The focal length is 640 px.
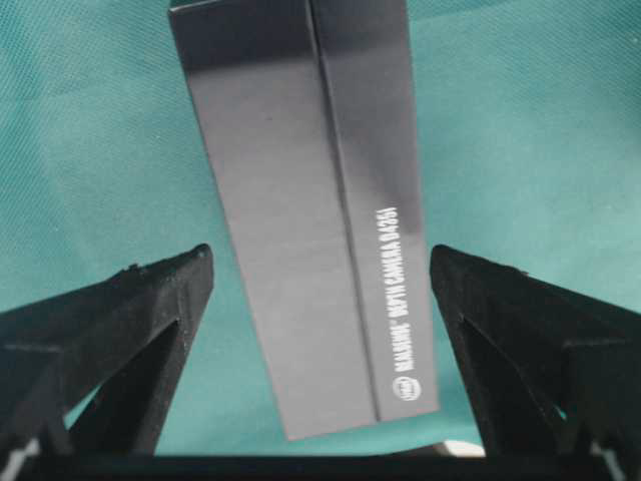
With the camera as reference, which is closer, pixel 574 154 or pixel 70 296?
pixel 70 296

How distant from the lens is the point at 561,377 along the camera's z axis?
8.7 cm

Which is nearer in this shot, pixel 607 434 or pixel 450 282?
pixel 607 434

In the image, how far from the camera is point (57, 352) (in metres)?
0.095

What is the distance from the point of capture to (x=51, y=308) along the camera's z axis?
0.115 m

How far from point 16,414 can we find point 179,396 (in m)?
0.236

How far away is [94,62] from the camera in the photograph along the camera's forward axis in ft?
0.722

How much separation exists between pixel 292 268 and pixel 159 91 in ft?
0.312

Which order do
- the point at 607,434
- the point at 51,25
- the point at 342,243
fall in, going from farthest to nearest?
the point at 51,25, the point at 342,243, the point at 607,434

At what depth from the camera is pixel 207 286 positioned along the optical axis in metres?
0.164

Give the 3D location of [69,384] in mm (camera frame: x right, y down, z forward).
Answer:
(-37, 23, 97)

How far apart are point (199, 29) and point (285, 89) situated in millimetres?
23

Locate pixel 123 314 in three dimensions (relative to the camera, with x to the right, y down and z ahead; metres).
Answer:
(-0.034, 0.014, 0.115)

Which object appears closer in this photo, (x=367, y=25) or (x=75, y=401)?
(x=75, y=401)

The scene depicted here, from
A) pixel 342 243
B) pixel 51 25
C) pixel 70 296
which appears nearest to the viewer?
pixel 70 296

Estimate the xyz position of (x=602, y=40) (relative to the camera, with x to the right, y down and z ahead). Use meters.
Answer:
(0.109, -0.073, 0.237)

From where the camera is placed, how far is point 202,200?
0.840ft

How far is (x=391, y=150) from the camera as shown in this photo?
157 millimetres

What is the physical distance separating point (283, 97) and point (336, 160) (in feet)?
0.068

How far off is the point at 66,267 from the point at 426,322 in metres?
0.158

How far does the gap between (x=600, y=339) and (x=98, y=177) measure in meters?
0.200

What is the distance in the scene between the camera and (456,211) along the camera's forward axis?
273mm

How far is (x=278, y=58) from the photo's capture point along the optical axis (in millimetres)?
144
